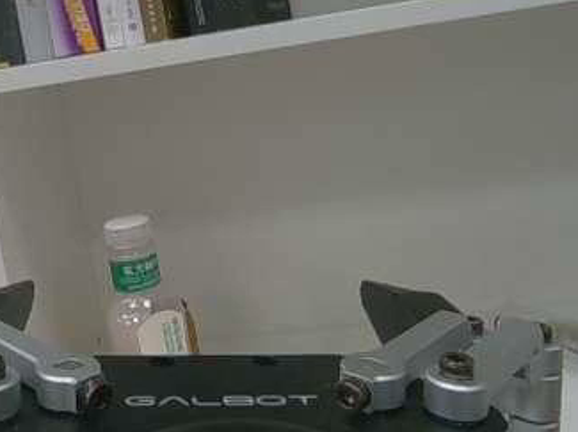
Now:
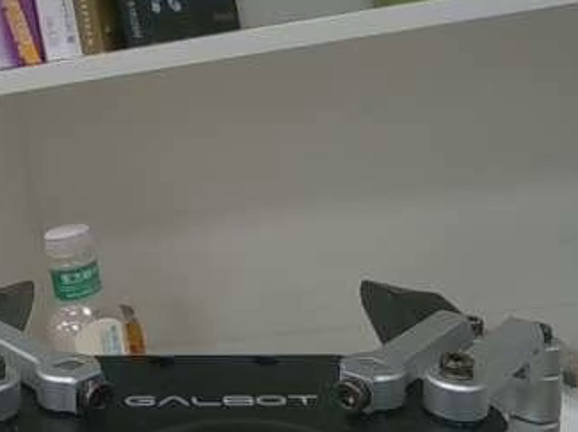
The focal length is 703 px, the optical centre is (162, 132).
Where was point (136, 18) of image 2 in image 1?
[200, 5]
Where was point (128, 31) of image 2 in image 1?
[193, 17]
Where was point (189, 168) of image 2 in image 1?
[236, 160]
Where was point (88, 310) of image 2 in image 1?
[148, 302]
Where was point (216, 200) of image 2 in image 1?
[263, 192]
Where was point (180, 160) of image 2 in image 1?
[227, 152]
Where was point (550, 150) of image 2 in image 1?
out of view
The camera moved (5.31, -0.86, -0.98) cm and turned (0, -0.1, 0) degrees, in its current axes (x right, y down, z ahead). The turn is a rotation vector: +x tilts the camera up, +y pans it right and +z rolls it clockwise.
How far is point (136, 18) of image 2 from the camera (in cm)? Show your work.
Same point in image 1: (200, 5)
Lens distortion: small
Corrected for the turn = (200, 5) rotated by (0, 0.1, 0) degrees = (201, 5)
Parallax in x = 201 - 136 = 65 px
Pixels from centre = 201 - 162 = 39 px
Depth = (focal length × move right - pixels from centre × move ahead) / parallax = (703 × 5.31 - 39 × (-0.98)) / 65 = (3732.93 - (-38.22)) / 65 = 3771.15 / 65 = 58.0 cm
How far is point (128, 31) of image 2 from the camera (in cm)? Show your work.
Same point in image 1: (193, 17)
Lens distortion: small
Corrected for the turn = (193, 17) rotated by (0, 0.1, 0) degrees = (194, 17)
Parallax in x = 194 - 128 = 66 px
Pixels from centre = 194 - 162 = 32 px
Depth = (focal length × move right - pixels from centre × move ahead) / parallax = (703 × 5.31 - 32 × (-0.98)) / 66 = (3732.93 - (-31.36)) / 66 = 3764.29 / 66 = 57.0 cm
